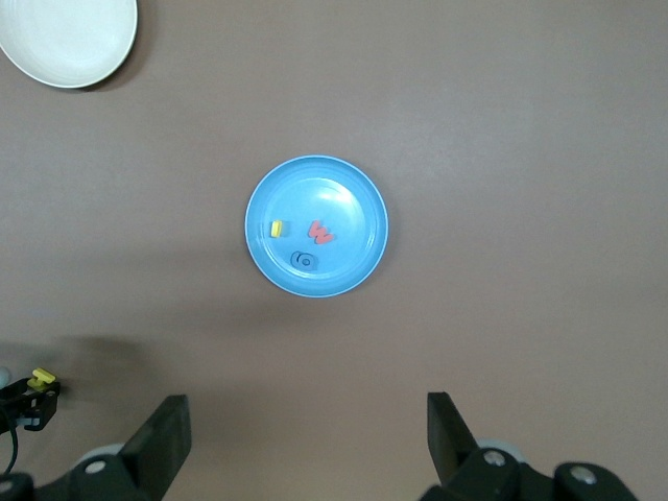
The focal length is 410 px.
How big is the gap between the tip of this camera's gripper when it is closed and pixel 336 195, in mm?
427

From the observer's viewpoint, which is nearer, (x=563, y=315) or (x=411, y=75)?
(x=411, y=75)

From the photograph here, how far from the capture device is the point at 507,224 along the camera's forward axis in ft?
1.883

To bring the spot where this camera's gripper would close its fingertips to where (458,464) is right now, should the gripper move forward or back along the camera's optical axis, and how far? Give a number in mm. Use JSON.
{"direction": "back", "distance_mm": 51}

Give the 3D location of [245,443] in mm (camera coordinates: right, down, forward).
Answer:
(-143, 301, 634)

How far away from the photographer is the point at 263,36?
0.546 m

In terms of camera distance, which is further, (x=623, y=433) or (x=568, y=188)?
(x=623, y=433)

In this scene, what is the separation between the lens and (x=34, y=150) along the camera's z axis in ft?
1.890

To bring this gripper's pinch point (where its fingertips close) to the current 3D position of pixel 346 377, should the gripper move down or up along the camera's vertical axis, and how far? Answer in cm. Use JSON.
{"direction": "down", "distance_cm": 13.1}

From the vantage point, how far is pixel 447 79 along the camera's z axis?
54.8cm

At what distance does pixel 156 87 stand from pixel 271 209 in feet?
0.768

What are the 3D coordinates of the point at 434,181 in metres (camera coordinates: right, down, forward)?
(0.139, -0.100, 0.568)

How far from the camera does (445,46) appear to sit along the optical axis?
542 mm

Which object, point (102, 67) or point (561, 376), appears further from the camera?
point (561, 376)

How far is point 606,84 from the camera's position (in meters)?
0.543

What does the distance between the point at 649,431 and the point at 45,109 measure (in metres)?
1.014

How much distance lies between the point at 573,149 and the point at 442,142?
7.20 inches

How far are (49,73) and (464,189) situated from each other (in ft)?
1.954

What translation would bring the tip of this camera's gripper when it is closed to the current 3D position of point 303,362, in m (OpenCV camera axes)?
(-0.039, 0.108, 0.449)

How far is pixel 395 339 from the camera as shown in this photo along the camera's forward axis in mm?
603

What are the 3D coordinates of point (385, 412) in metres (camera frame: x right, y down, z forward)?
(0.076, 0.247, 0.620)

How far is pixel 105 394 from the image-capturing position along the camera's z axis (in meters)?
0.629

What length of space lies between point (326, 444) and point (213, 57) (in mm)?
594

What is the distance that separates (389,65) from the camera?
0.547 m

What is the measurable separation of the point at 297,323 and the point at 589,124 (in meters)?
0.496
